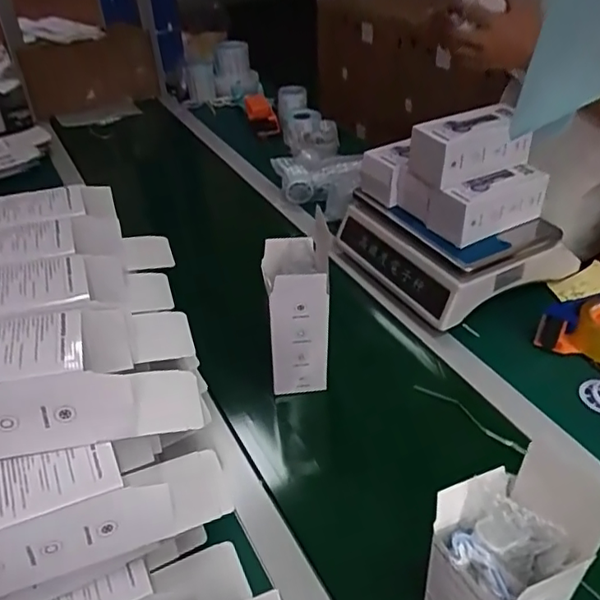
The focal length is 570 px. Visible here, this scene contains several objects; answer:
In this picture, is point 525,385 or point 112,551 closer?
point 112,551

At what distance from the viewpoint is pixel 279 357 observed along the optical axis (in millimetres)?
720

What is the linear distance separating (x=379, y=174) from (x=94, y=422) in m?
0.60

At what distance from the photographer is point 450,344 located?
834 millimetres

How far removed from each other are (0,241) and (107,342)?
160mm

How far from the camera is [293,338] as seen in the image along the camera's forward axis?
2.323 ft

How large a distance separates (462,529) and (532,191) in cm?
54.5

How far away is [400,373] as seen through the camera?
37.87 inches

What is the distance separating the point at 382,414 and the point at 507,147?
18.87 inches

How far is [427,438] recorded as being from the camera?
1.02 metres

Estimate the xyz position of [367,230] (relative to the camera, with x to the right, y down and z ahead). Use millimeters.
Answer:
(108, -111, 916)

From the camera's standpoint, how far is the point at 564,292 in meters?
0.91

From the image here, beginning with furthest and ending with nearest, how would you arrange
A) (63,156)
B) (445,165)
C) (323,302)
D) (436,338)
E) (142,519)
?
(63,156), (436,338), (445,165), (323,302), (142,519)

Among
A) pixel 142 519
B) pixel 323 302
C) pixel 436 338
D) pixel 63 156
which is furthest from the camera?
pixel 63 156

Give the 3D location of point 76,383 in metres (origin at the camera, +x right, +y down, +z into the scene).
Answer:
(-0.162, 0.061, 0.417)

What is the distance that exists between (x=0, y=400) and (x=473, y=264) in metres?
0.60

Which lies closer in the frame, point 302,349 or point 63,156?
point 302,349

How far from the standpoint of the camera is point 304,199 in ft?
3.77

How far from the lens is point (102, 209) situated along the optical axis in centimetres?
65.0

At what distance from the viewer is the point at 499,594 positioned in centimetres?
41.0

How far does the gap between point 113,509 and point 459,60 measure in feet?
2.63

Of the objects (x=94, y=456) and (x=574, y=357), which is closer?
(x=94, y=456)

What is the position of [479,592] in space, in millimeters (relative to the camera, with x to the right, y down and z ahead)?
(130, 211, 415)
